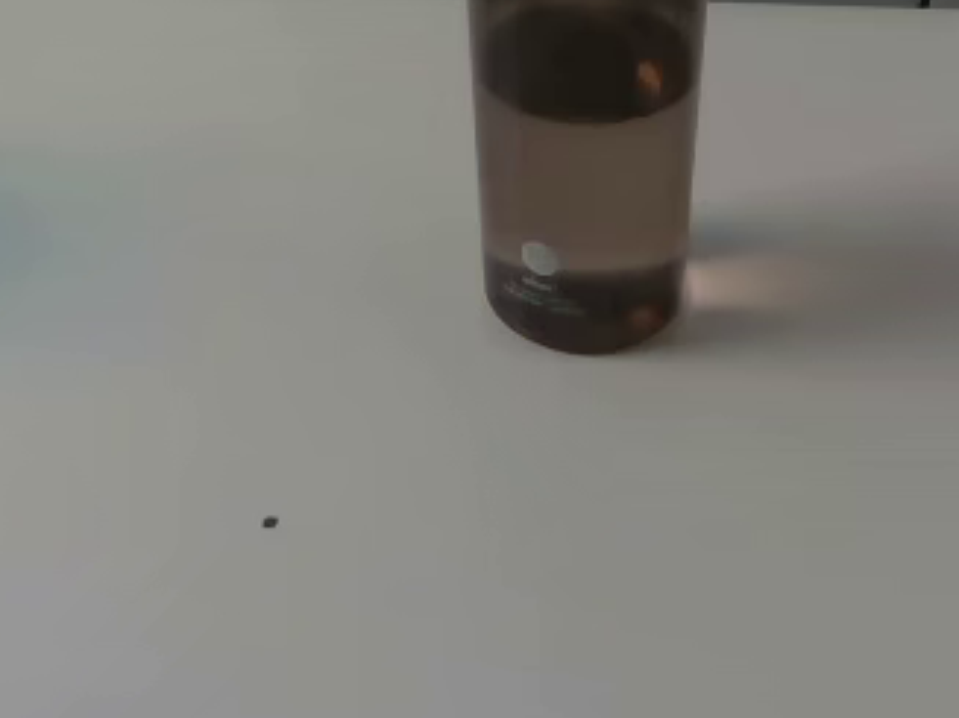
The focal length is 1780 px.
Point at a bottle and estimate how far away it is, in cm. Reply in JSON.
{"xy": [590, 127], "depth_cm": 46.8}
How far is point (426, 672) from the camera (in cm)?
43.8
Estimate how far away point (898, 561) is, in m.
0.471
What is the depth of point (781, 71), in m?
0.658
